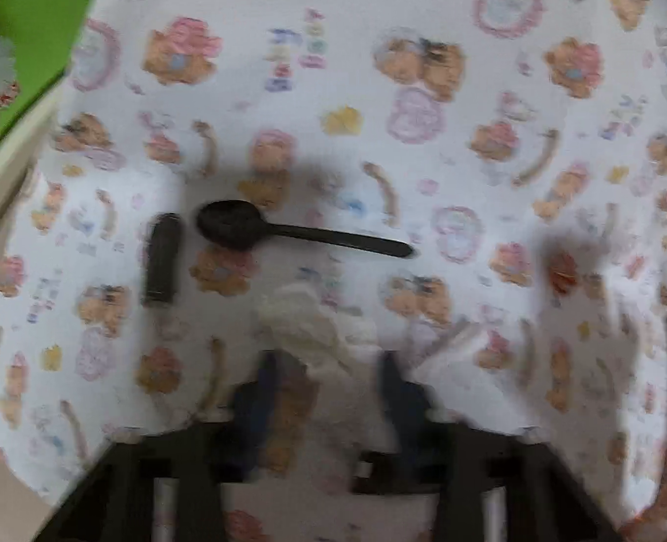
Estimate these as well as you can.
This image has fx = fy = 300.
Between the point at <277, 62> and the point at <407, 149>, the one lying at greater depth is the point at <407, 149>.
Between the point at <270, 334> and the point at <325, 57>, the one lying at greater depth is the point at <270, 334>.
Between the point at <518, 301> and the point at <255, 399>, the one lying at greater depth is the point at <518, 301>.
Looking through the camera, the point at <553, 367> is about 14.2 cm away.
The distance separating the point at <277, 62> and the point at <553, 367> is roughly 21.5 cm.
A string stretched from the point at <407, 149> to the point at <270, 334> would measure 10.9 cm.
